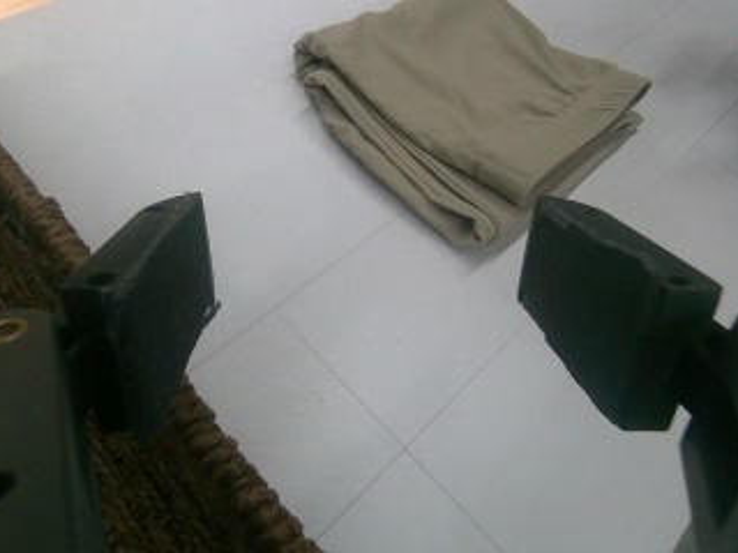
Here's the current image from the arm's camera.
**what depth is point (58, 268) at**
Around 0.125 m.

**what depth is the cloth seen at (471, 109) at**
Around 0.319 m.

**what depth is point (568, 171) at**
Around 0.315 m.

